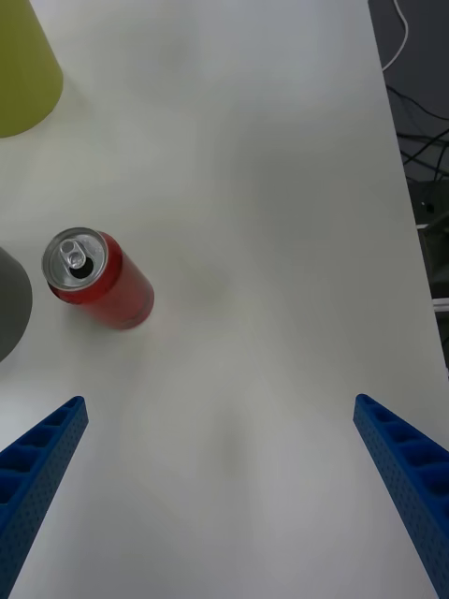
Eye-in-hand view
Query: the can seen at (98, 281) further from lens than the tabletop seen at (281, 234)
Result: no
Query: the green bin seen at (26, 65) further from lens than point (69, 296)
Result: yes
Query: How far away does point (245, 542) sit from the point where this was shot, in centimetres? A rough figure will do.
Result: 34 centimetres
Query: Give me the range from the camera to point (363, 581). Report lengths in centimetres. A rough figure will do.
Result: 32 centimetres
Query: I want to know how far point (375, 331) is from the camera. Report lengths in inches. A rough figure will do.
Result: 15 inches
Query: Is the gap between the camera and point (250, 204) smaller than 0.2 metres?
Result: no
